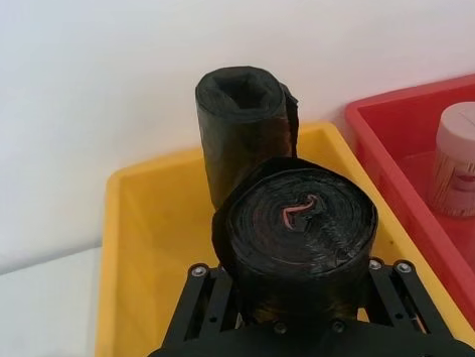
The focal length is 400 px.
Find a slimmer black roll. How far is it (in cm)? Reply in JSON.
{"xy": [249, 123], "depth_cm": 17.5}
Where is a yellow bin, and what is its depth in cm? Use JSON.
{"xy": [159, 207], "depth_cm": 32.8}
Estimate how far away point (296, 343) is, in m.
0.107
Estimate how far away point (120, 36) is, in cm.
26.2
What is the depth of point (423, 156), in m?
0.383
